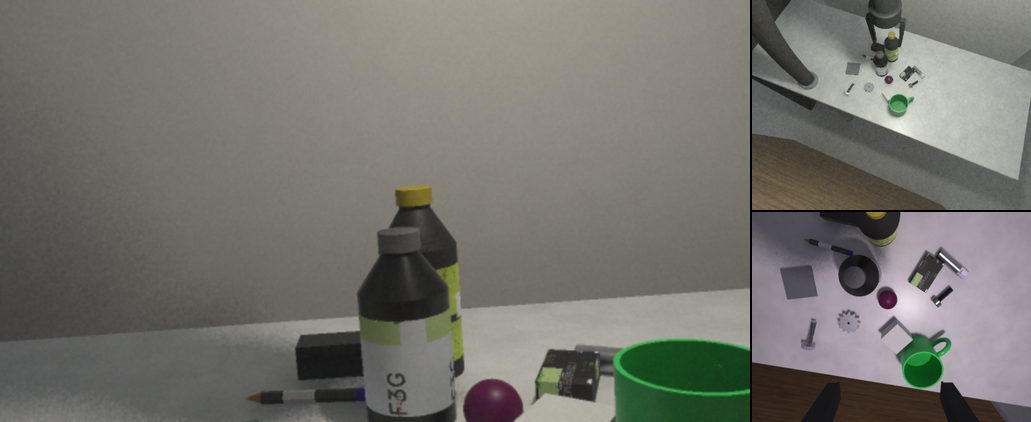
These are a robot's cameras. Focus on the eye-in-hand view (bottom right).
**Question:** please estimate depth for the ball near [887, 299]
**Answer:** It's 37.1cm away.

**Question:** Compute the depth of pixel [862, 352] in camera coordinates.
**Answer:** Roughly 44.0cm.

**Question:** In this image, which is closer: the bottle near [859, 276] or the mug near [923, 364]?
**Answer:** The bottle, I think.

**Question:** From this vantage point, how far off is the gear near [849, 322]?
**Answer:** 40.3cm or so.

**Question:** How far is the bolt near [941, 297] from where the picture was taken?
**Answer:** Close to 39.5cm.

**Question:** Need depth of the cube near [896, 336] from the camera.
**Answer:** 38.3cm, roughly.

